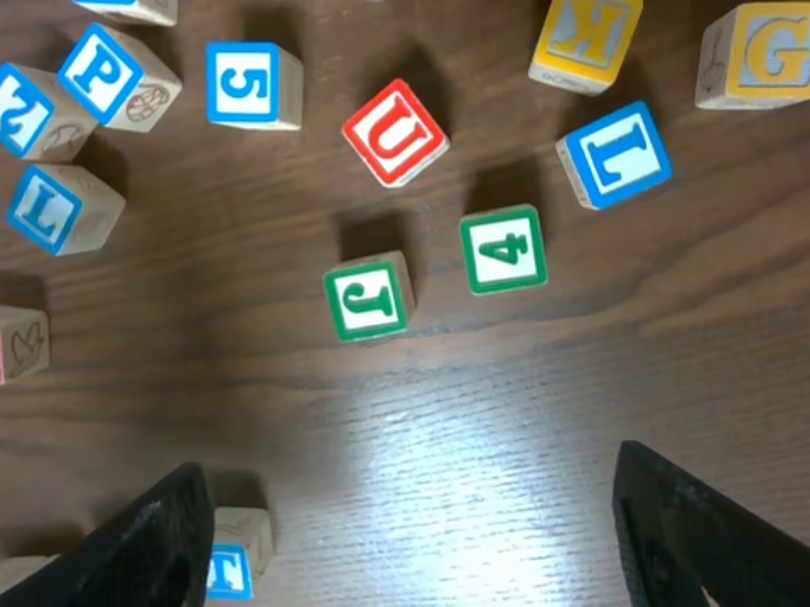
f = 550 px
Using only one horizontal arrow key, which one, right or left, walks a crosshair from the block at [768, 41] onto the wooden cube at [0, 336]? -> left
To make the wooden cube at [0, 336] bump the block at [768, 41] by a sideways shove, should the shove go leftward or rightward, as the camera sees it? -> rightward
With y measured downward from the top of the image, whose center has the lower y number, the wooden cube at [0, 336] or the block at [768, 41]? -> the block
